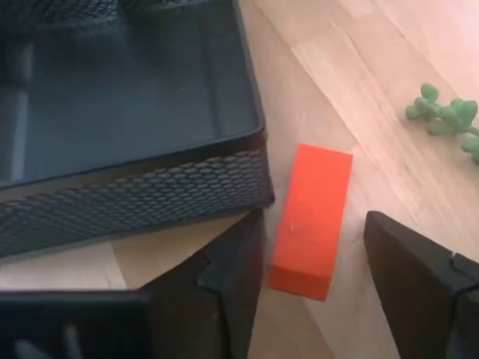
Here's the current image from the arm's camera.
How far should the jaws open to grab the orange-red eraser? 1.7 centimetres
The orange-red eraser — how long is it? 4.5 centimetres
